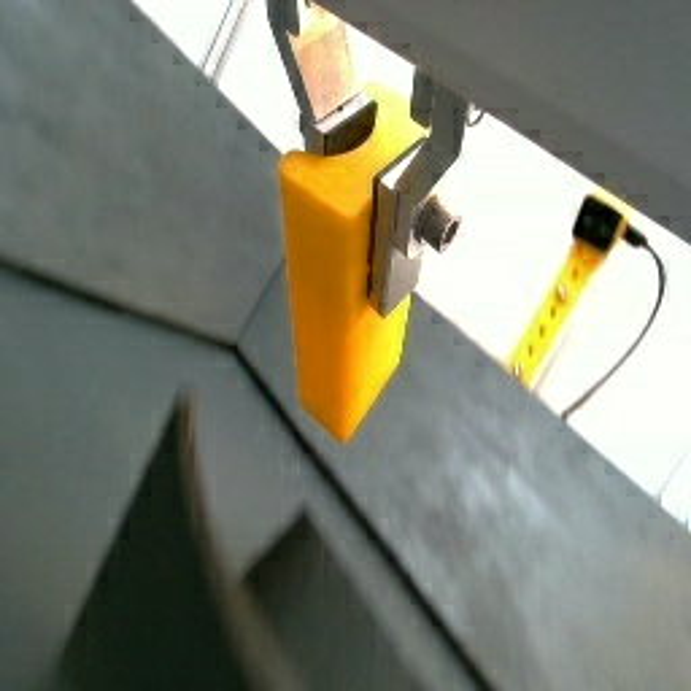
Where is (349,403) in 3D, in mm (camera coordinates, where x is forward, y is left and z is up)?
(162, -5, -16)

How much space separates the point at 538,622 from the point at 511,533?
0.165ft

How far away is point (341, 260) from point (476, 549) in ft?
0.85

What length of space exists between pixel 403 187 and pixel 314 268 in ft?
0.12

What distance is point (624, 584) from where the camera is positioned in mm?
309

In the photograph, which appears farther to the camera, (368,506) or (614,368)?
(614,368)

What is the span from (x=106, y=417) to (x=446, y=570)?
24.0cm

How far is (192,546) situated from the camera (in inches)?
4.43

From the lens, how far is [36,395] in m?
0.21

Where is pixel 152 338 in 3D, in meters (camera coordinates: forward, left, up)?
(0.337, 0.148, 0.006)

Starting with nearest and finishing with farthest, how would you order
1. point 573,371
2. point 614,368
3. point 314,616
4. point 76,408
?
point 314,616 < point 76,408 < point 614,368 < point 573,371

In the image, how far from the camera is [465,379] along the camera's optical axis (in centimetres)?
41.4

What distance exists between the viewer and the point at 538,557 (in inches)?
12.46

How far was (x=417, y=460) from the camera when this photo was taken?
1.177 ft

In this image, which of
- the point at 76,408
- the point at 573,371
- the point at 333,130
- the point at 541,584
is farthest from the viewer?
the point at 573,371

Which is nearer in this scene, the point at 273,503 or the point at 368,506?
the point at 273,503

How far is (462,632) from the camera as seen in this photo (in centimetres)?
28.5

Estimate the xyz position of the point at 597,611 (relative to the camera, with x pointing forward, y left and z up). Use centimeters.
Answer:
(29.6, -18.5, -14.0)

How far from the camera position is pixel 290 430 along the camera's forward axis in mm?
384

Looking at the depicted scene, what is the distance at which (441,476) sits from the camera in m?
0.35

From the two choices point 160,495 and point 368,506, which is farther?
point 368,506

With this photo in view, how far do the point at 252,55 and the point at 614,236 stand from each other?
28.37 inches

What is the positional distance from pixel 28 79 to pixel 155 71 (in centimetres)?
11.4
